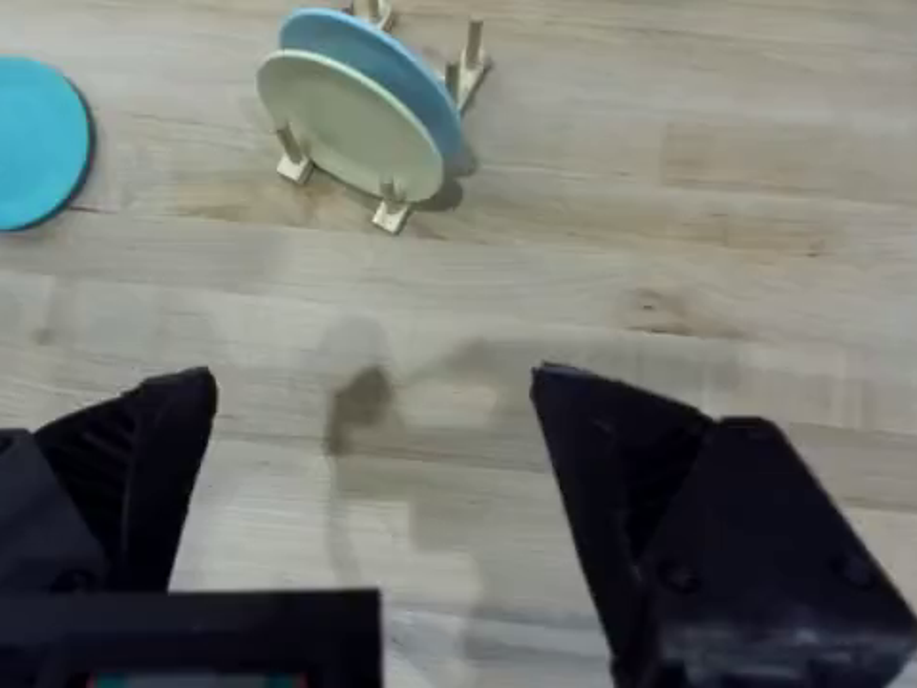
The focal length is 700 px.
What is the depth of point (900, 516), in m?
0.408
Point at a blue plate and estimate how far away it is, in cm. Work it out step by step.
Pixel: (6, 130)
Opposite edges: (3, 58), (3, 230)
Span in pixels = 230 - 58 = 172 px
Actual span ≈ 11.4 cm
Depth = focal length * actual span / span in pixels = 700 * 11.4 / 172 = 46.4 cm
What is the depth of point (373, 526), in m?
0.423
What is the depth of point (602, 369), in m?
0.424
